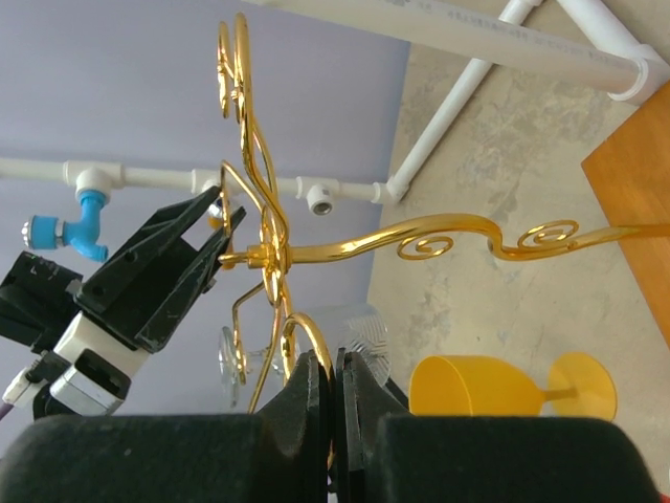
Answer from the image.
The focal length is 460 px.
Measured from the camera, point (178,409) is 0.83 m away.
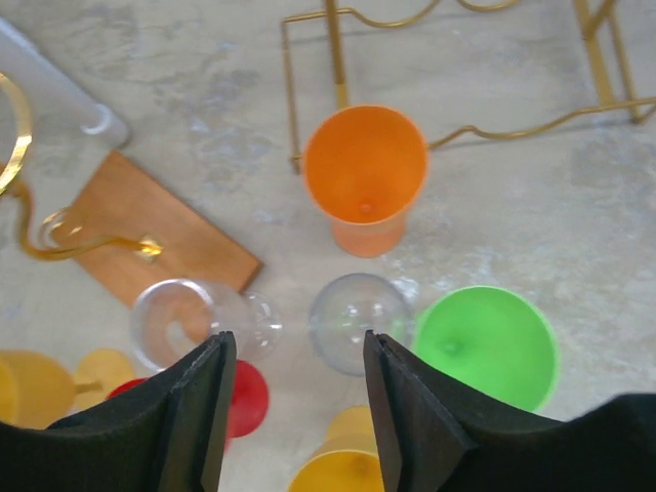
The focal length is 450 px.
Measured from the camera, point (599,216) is 0.43 m away.
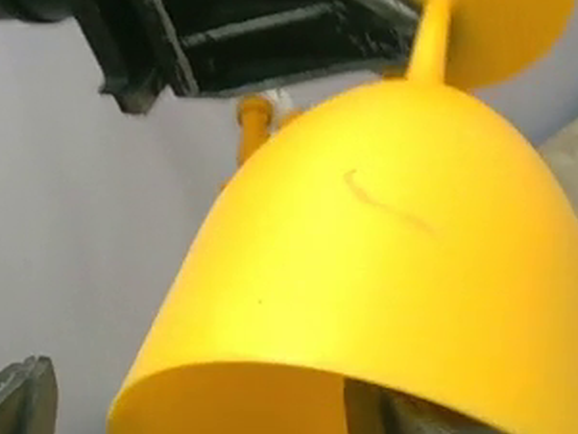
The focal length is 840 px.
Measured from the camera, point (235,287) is 0.14 m away.
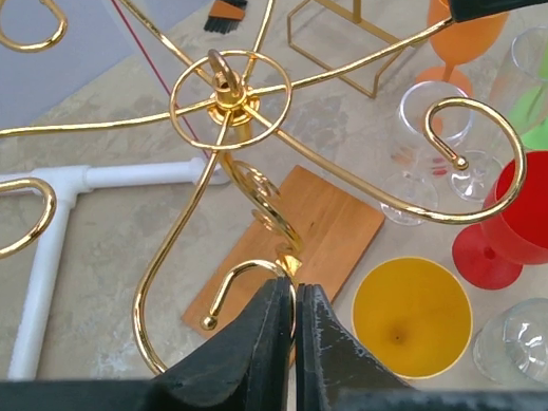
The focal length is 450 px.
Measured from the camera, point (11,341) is 0.51 m away.
